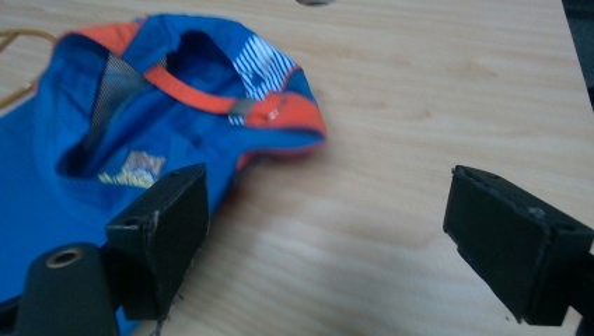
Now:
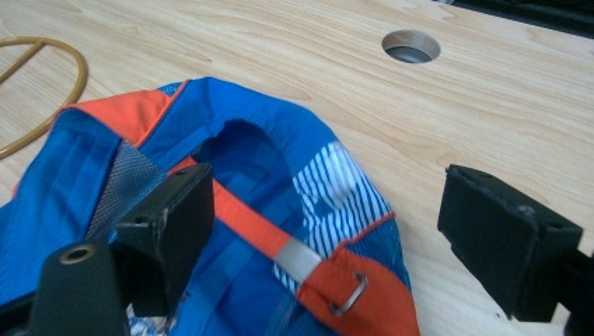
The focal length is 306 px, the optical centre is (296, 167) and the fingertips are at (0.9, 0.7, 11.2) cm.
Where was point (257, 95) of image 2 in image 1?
[199, 19]
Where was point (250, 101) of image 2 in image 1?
[194, 22]
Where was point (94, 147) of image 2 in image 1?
[85, 69]
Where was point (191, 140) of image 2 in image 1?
[158, 53]
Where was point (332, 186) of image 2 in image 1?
[259, 59]
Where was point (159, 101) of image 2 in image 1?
[131, 26]
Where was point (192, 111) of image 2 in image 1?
[155, 32]
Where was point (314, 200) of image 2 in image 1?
[250, 75]
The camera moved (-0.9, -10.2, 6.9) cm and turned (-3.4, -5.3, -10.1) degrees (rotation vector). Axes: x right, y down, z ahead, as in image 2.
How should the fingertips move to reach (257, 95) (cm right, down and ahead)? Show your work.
Same point in image 1: (199, 19)
Lens distortion: small
With the camera's turn undone = (199, 19) rotated by (3.4, 5.3, 10.1) degrees = (256, -13)
Shift in y = -13 - 95 = -108 px
Pixels from centre = -13 - 167 = -180 px
Depth = (focal length * move down - pixels from centre * move ahead) / shift = (306 * (-10.2) - (-180) * 6.9) / (-108) = (-3121.2 - (-1242)) / (-108) = -1879.2 / (-108) = 17.4 cm
Right of the camera = (x - centre x) * depth / focal length = (257 - 296) * 17.4 / 306 = -2.2 cm
Down from the camera = (y - centre y) * depth / focal length = (95 - 167) * 17.4 / 306 = -4.1 cm
Offset = (right, down, depth) - fingertips = (-2.2, -4.1, 17.4) - (0.9, 0.7, 11.2) = (-3.1, -4.8, 6.2) cm
Would the fingertips close on that exact spot? no
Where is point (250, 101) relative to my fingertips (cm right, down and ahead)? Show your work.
Same point in image 1: (194, 22)
Lens distortion: small
With the camera's turn undone = (194, 22) rotated by (3.4, 5.3, 10.1) degrees = (250, -11)
Shift in y = -11 - 101 = -112 px
Pixels from centre = -11 - 167 = -178 px
Depth = (focal length * move down - pixels from centre * move ahead) / shift = (306 * (-10.2) - (-178) * 6.9) / (-112) = (-3121.2 - (-1228.2)) / (-112) = -1893 / (-112) = 16.9 cm
Right of the camera = (x - centre x) * depth / focal length = (250 - 296) * 16.9 / 306 = -2.5 cm
Down from the camera = (y - centre y) * depth / focal length = (101 - 167) * 16.9 / 306 = -3.6 cm
Offset = (right, down, depth) - fingertips = (-2.5, -3.6, 16.9) - (0.9, 0.7, 11.2) = (-3.4, -4.3, 5.7) cm
Would the fingertips close on that exact spot? no
